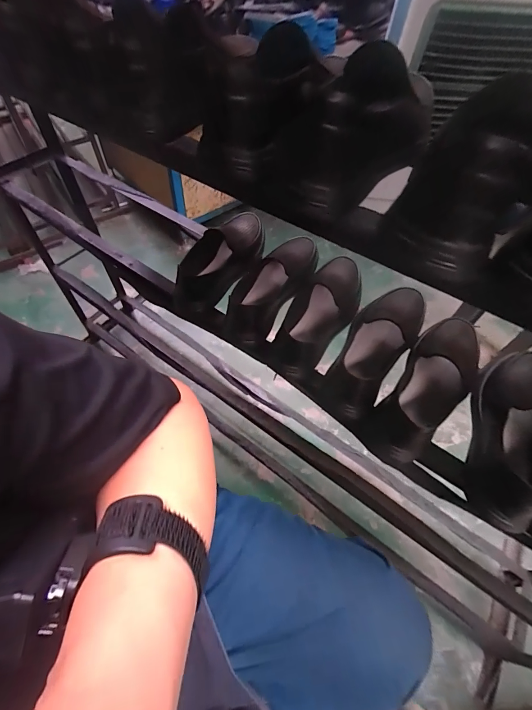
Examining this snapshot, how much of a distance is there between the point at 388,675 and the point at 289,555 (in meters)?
0.12

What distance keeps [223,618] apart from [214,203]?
1567mm

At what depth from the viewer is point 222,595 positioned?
1.277 ft

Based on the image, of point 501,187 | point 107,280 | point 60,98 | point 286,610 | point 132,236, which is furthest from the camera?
point 132,236

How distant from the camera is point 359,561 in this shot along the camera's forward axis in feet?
1.28

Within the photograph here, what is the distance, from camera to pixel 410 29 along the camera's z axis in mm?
1254

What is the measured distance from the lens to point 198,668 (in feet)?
1.32

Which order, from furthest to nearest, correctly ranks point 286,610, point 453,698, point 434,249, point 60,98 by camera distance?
point 453,698 > point 60,98 > point 286,610 > point 434,249

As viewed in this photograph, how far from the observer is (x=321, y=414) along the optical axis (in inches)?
48.84

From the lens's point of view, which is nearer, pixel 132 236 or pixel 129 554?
pixel 129 554

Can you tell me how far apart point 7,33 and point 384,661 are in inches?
32.09

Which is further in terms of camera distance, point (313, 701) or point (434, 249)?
point (313, 701)

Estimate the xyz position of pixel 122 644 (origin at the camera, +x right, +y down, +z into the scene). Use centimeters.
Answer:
(-5.2, 10.2, 12.9)

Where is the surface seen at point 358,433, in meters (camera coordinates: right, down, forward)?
(0.135, 0.111, 0.531)

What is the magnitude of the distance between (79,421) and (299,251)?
51.9 centimetres

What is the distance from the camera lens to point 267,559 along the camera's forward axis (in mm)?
394

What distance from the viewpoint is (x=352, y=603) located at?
35.8cm

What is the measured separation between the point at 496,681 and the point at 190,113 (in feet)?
4.38

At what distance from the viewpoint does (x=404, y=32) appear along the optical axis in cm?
126.5

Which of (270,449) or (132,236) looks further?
(132,236)

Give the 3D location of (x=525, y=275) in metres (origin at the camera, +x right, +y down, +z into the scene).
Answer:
(0.175, -0.056, 0.238)

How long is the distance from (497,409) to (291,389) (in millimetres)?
830

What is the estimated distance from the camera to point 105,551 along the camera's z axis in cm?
16.4
